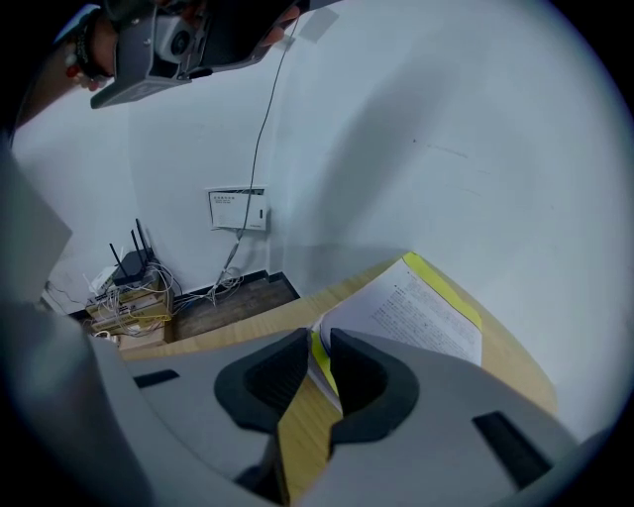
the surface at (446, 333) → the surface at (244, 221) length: 33.9 in
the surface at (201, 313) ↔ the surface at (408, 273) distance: 45.7 in
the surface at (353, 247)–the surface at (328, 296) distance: 14.6 in
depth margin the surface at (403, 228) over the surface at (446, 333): 8.7 in
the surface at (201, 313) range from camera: 32.1 in
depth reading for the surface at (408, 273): 8.7 in
